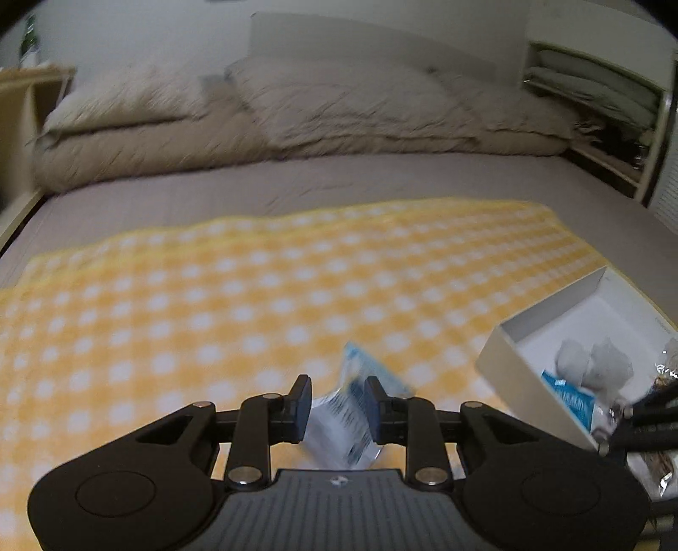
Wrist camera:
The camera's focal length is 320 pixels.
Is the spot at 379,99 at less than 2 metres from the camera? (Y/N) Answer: Y
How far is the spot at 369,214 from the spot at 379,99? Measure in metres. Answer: It's about 0.50 metres.
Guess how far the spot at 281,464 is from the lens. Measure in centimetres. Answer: About 18 centimetres from the camera.
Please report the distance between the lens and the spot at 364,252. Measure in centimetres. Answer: Approximately 37 centimetres.
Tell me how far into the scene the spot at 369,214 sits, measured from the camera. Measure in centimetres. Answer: 45 centimetres or so.
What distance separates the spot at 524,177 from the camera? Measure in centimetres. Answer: Around 77 centimetres.
